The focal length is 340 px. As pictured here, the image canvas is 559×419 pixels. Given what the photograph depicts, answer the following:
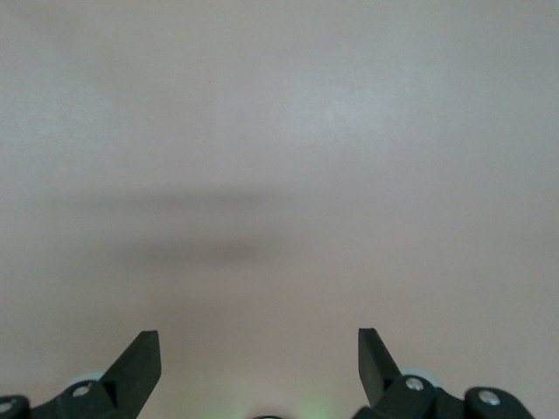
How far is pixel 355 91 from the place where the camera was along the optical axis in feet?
1.896

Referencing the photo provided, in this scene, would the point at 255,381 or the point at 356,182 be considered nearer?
the point at 356,182

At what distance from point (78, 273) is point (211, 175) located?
1.066 feet

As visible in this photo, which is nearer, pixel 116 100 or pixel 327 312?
pixel 116 100

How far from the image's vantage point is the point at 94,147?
0.603 meters

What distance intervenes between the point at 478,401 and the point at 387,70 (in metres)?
0.572

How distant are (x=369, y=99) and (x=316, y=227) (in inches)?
9.57

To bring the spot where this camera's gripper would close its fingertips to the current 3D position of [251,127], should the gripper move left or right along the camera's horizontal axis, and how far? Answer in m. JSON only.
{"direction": "left", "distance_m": 0.041}

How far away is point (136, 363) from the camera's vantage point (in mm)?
129

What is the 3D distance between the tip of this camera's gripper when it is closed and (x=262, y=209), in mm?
461

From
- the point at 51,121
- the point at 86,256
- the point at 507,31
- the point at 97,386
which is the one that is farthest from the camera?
the point at 86,256

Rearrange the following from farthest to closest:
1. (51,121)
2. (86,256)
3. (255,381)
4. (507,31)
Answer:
(255,381)
(86,256)
(51,121)
(507,31)

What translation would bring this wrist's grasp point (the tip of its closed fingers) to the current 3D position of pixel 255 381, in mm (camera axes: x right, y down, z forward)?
(-43, 287, 520)

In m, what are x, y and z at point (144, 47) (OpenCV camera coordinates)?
(-0.233, -0.278, 0.569)

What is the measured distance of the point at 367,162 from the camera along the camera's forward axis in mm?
601

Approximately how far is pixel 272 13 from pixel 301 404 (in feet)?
2.438

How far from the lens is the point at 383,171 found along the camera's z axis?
0.604 m

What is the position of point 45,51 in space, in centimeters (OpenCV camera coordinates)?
(-40.3, -27.3, 57.2)

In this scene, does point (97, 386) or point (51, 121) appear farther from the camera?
point (51, 121)

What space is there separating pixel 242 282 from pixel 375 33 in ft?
1.631

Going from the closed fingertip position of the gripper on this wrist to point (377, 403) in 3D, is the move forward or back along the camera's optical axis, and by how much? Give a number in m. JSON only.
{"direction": "back", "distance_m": 0.075}

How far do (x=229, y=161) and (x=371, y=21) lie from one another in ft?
1.103

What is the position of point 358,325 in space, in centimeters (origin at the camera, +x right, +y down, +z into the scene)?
(15.0, 22.3, 65.8)

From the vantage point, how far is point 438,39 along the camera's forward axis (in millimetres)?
559

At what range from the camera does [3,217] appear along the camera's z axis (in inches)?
24.80

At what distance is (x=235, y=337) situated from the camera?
2.181 feet

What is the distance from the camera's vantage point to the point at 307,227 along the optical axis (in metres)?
0.625
